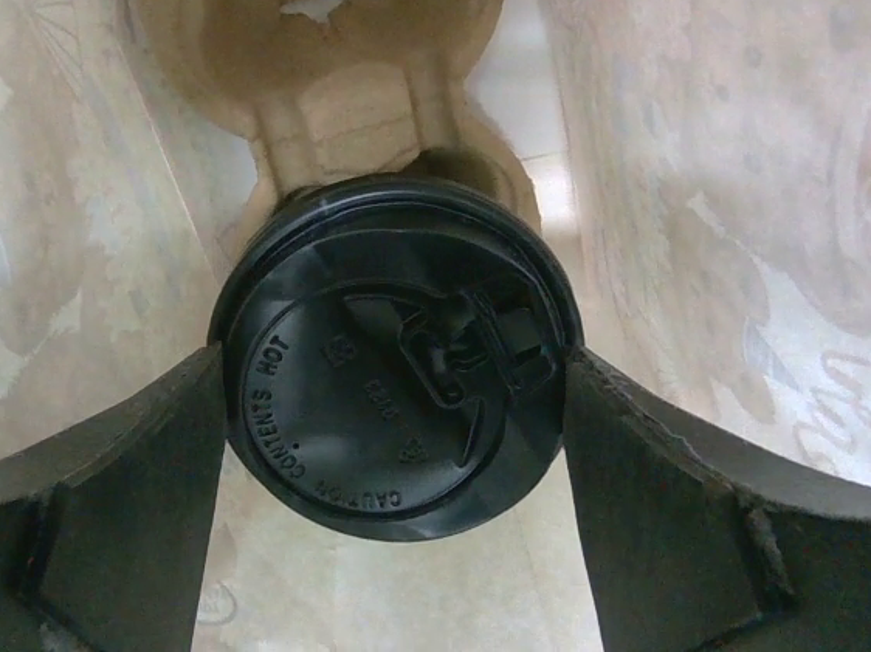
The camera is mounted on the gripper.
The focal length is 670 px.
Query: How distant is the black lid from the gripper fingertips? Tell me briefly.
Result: Distance from the claw tips to the black lid is estimated at 15 millimeters.
